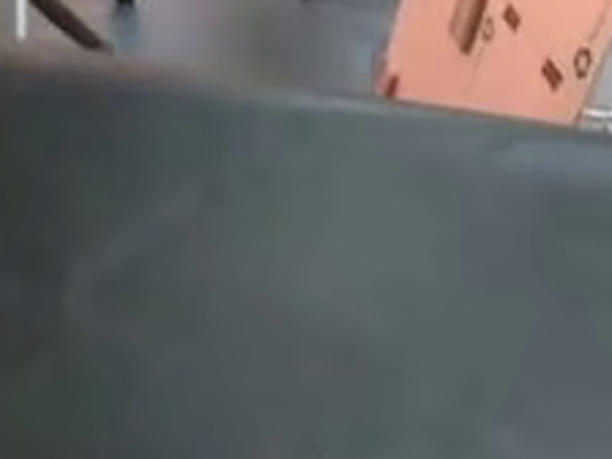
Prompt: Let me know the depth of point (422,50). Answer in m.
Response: 1.621 m

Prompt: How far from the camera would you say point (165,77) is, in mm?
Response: 346 mm

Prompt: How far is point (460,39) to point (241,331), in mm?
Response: 1280 mm

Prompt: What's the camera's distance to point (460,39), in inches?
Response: 57.7 in

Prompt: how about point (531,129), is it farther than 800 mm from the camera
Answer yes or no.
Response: no

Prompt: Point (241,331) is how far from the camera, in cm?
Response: 25.8 cm

